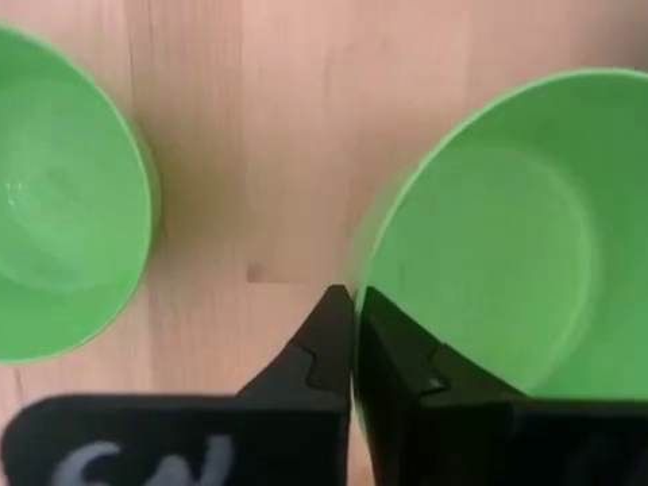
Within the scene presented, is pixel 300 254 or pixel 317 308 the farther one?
pixel 300 254

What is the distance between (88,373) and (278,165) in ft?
0.466

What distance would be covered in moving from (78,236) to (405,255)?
14.9 cm

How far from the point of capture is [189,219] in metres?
0.200

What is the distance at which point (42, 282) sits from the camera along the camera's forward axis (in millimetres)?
199

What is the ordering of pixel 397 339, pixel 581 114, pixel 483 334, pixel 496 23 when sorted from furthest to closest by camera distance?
pixel 496 23 > pixel 483 334 > pixel 581 114 > pixel 397 339

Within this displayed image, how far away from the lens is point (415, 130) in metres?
0.194

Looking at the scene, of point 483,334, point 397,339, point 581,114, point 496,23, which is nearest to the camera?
point 397,339

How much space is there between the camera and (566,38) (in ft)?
0.617

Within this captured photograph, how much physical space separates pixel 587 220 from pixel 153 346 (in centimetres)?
19.6

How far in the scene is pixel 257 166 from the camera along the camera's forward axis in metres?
0.195

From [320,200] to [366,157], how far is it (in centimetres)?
2.8

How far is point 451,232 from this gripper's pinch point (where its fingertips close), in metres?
0.060

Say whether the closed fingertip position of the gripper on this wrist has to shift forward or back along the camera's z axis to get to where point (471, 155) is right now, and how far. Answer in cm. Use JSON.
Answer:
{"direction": "forward", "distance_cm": 3.3}

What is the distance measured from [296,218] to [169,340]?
0.088 meters

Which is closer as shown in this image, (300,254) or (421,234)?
(421,234)

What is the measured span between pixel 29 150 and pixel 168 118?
0.064 m

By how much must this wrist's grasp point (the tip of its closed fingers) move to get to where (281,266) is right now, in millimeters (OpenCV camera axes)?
(-27, -8, 96)

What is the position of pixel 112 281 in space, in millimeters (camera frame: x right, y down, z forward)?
(-98, 18, 197)

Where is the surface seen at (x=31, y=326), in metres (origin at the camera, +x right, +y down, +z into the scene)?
(-0.125, 0.036, 0.181)

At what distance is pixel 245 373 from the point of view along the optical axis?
8.53 inches

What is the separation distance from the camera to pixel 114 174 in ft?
0.623

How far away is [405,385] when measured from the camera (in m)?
0.065

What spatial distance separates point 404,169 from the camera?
19.5 centimetres

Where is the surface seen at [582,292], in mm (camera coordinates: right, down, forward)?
(96, 18, 163)

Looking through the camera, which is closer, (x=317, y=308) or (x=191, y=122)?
(x=317, y=308)

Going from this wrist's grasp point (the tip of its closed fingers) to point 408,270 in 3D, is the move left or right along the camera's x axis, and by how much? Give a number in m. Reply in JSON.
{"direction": "right", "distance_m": 0.022}
